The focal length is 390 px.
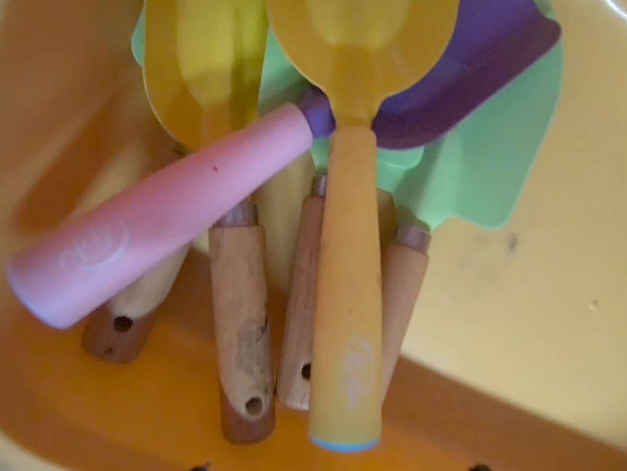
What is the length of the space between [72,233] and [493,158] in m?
0.152

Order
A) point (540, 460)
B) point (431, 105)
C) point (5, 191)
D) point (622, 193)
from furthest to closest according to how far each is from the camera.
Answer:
point (540, 460) > point (622, 193) > point (431, 105) > point (5, 191)

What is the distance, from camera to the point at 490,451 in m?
0.199

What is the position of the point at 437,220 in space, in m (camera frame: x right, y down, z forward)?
(0.054, -0.006, 0.164)

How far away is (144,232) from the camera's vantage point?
0.401ft

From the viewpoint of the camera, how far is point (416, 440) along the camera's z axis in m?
0.197

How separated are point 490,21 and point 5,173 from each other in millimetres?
167

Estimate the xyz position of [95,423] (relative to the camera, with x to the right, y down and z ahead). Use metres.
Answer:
(-0.075, 0.061, 0.134)

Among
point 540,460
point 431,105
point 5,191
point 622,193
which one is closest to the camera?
point 5,191

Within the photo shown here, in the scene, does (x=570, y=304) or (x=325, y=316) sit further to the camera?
(x=570, y=304)

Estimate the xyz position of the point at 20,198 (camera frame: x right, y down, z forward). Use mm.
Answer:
(-88, -10, 123)

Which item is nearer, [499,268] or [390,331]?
[390,331]

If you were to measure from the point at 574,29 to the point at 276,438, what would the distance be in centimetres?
20.5

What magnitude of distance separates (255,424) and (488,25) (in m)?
0.168

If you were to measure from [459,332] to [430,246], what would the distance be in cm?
4.5

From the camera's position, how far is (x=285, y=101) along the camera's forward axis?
14.6 centimetres

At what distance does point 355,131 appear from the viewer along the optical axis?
0.133m

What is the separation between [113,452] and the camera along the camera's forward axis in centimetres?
12.9

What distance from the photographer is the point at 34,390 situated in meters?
0.129

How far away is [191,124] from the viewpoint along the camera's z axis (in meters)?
0.143

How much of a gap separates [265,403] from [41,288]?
84 millimetres

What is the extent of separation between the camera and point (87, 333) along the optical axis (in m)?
0.151

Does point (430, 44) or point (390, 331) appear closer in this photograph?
point (430, 44)
